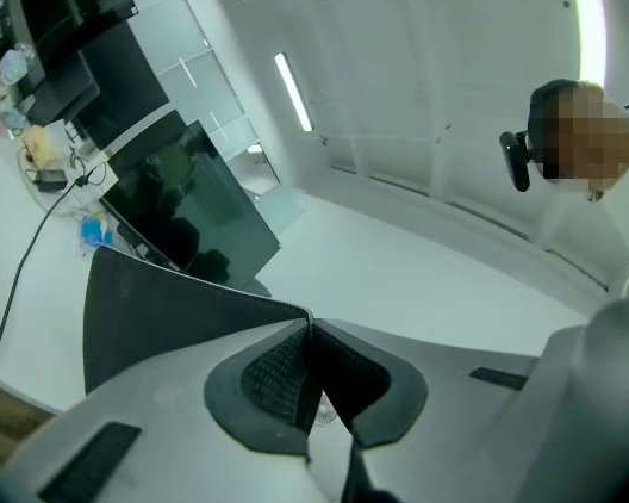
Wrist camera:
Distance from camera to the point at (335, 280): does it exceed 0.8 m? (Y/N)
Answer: Y.
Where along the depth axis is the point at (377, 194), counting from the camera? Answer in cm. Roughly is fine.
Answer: 271 cm.
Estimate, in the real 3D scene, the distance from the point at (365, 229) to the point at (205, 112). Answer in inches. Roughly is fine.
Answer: 111 in.
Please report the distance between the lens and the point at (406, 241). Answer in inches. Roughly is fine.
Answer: 78 in.
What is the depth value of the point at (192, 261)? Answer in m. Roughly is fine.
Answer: 0.54 m.
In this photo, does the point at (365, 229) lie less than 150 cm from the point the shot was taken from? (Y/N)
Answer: N.
